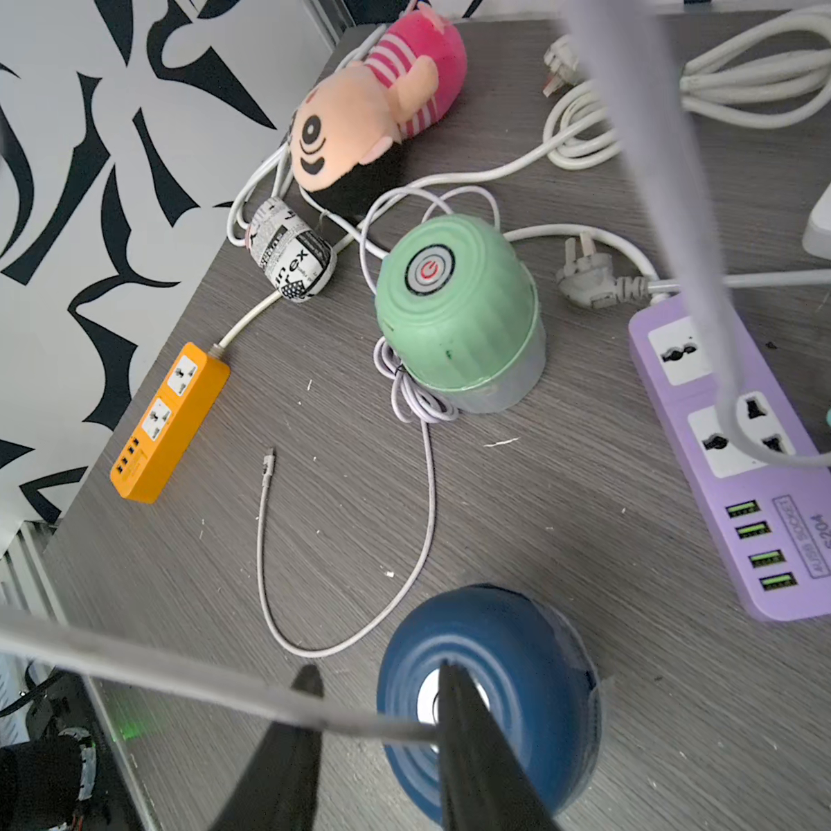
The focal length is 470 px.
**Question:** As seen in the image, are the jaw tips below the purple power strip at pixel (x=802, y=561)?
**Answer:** yes

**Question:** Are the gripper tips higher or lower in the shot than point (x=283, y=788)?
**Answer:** higher

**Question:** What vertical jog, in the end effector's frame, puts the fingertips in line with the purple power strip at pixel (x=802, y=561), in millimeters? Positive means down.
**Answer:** 53

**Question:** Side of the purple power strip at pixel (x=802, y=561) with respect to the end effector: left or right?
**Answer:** right

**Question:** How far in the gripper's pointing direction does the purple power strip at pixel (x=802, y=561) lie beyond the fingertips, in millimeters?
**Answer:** 94

